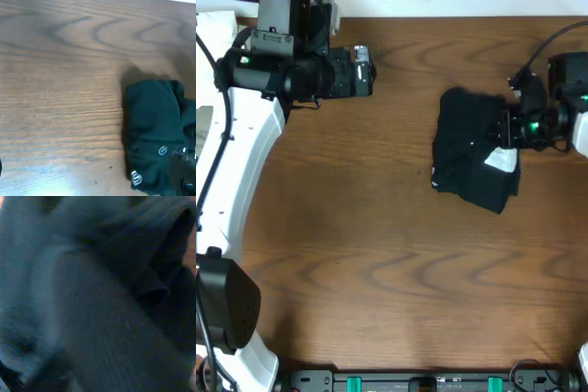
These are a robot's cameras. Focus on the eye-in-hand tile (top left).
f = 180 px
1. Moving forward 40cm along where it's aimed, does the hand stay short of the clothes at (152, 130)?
no
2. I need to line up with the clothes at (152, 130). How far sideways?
11.8cm right
